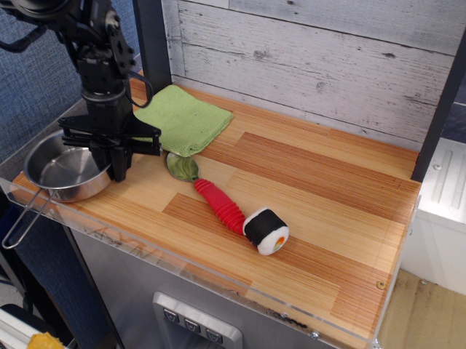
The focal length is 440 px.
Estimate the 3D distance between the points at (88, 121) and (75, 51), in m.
0.079
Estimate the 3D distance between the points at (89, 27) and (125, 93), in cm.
11.6
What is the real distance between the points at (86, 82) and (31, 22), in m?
0.080
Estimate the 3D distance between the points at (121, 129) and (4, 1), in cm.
16.4
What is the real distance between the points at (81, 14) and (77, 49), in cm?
7.9
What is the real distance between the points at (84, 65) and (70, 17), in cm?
7.8
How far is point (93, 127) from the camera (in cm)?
43.0
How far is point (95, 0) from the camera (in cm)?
32.6
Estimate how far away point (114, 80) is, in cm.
40.0
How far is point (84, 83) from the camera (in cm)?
39.6
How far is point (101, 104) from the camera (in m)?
0.409
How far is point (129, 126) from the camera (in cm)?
44.2
